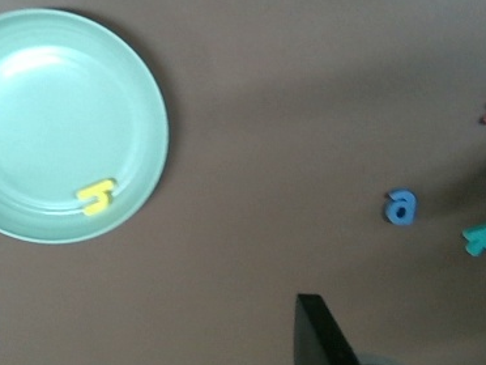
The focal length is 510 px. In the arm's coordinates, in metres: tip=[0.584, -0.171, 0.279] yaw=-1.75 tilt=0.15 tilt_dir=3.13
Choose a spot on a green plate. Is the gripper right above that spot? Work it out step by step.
Green plate: at (46, 130)
Going straight down, the gripper lands at: (158, 128)
Offset right in the picture ≈ -0.096 m
Offset up in the picture ≈ -0.003 m
Picture right, in the arm's axes = (cos(yaw), sin(yaw)) = (cos(-1.75), sin(-1.75)) = (-0.178, -0.984)
Picture up, in the arm's axes = (-sin(yaw), cos(yaw)) = (0.984, -0.178)
Move = offset right × picture right + offset up × picture up = -0.096 × (-0.178, -0.984) + (-0.003) × (0.984, -0.178) = (0.014, 0.095) m
New position = tip + move = (0.584, -0.171) + (0.014, 0.095) = (0.598, -0.076) m
Length of the move = √(0.014² + 0.095²) = 0.096 m
Lined up (within 0.02 m)? 0.096 ≥ 0.02, so no
